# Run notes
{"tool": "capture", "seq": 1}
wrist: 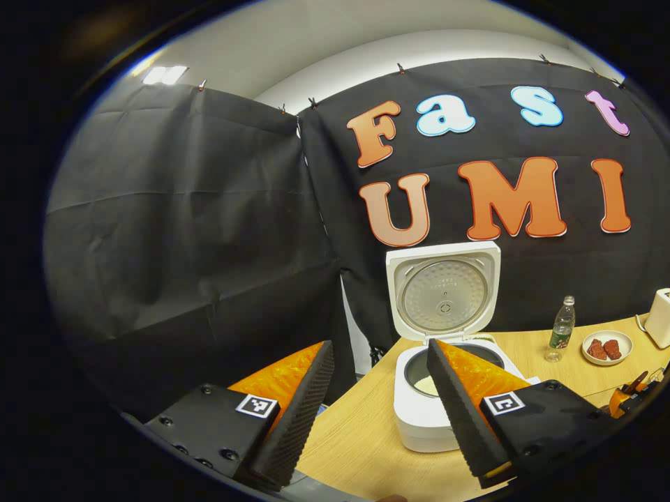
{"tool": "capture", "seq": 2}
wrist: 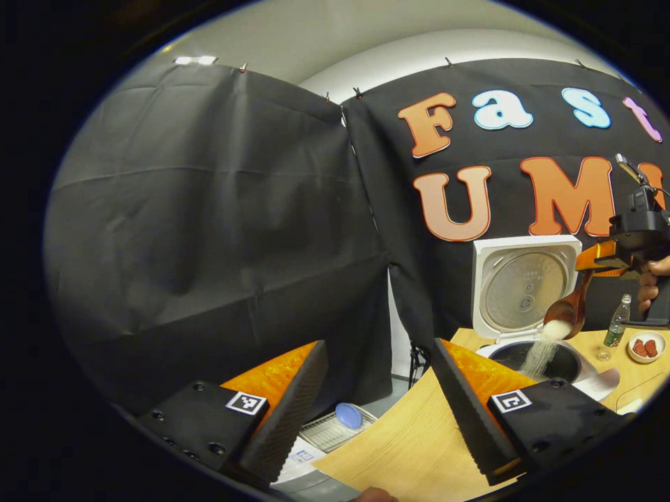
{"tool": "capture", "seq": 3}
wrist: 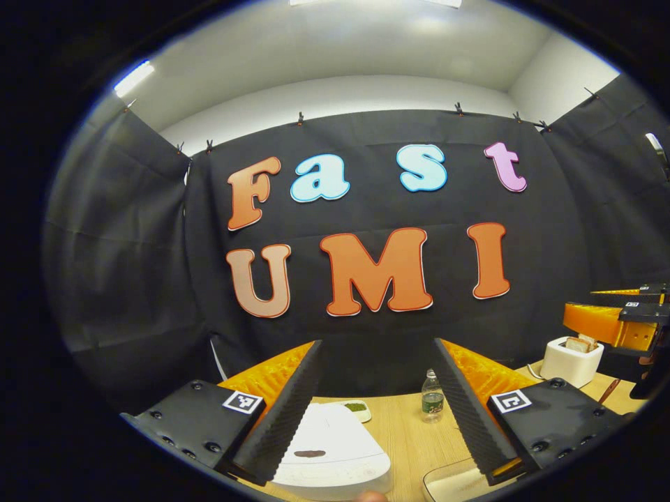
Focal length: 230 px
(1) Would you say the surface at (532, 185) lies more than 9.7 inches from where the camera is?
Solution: yes
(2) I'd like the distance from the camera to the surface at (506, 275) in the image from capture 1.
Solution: I'd say 22.5 inches.
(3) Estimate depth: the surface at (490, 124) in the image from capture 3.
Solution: It's about 26.0 inches away.
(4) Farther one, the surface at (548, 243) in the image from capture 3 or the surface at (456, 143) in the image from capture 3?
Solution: Probably the surface at (456, 143) in the image from capture 3.
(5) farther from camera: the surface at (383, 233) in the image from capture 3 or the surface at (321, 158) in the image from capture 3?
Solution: It would be the surface at (321, 158) in the image from capture 3.
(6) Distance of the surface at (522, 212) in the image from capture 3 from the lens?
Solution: Depth: 23.1 inches.
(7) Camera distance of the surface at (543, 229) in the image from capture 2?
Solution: Estimated at 19.3 inches.
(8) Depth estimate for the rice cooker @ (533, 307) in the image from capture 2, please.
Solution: 12.5 inches.
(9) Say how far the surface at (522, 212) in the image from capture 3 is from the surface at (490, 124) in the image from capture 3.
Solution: About 19.9 inches.
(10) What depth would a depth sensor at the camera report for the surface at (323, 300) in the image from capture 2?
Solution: I'd estimate 30.9 inches.
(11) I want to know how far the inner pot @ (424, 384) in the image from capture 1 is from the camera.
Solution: Roughly 16.3 inches from the viewpoint.
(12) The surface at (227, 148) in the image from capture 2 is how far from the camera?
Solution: Depth: 22.4 inches.
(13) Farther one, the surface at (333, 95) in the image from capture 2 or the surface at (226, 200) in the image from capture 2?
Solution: The surface at (333, 95) in the image from capture 2, it's more distant.
